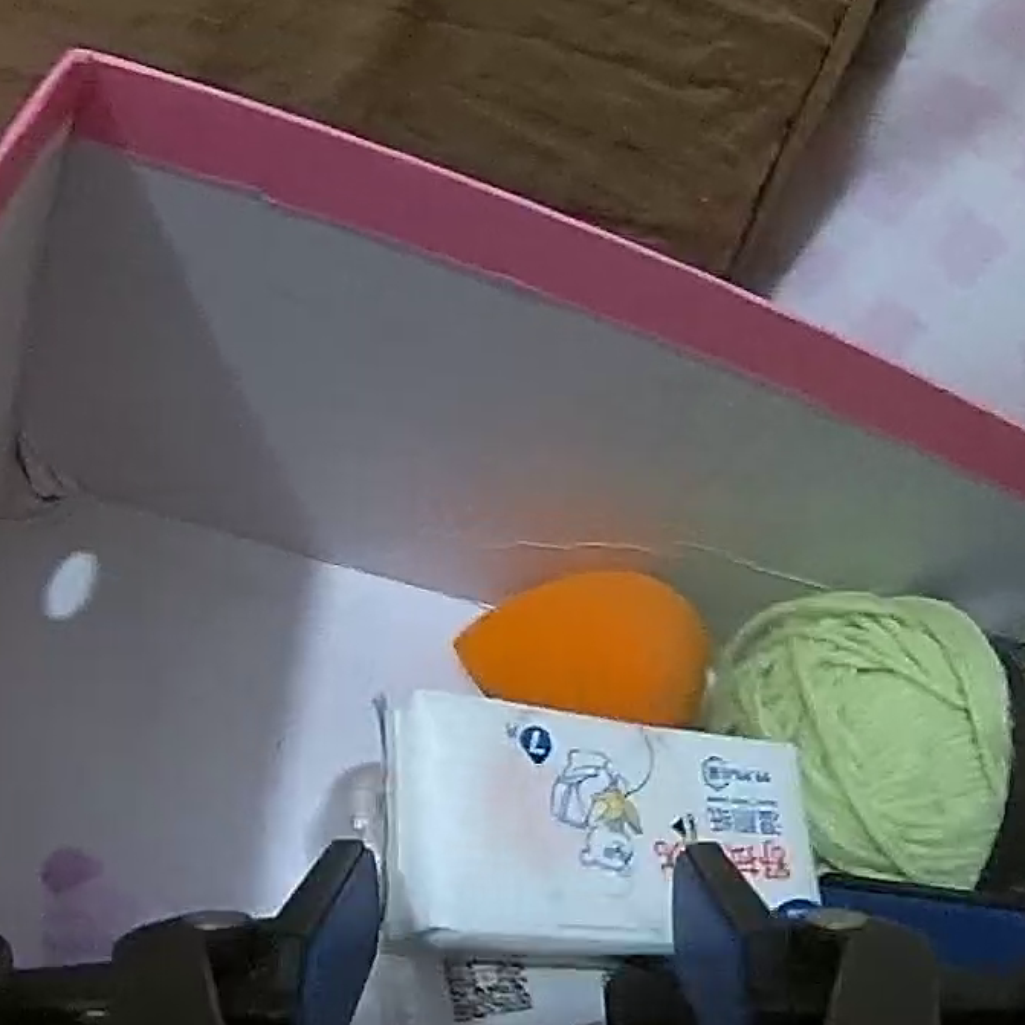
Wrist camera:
Question: Compared with 0.7 inches, is the white tissue pack narrower? (yes/no)
Answer: No.

Question: Where the white tissue pack at (581, 837) currently is, that's where the purple plush at (77, 883) should go; what's the move in the camera's left/right, up/down and forward/back directions? Give it in inches.
Answer: 3.5 inches right, 0.5 inches up, 0.4 inches back.

Question: Is the purple plush positioned on the right or on the left of the pink box at (657, 272), as seen in the image?
Answer: Left.

Question: The green yarn ball is the goal: which vertical direction on screen gets the pink box at (657, 272) there?
Answer: Down.

